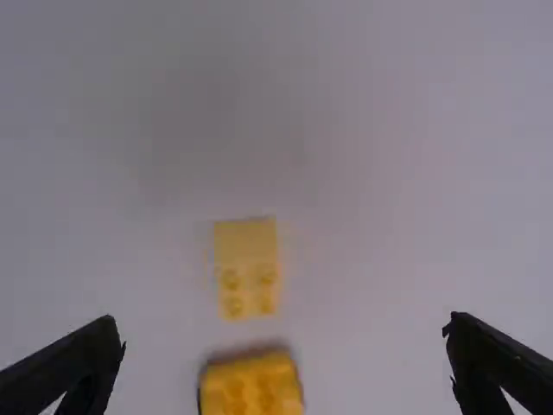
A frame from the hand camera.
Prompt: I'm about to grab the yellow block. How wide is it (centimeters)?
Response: 3.3 cm

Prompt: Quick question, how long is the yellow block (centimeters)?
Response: 5.1 cm

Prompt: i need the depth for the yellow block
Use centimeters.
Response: 16.7 cm

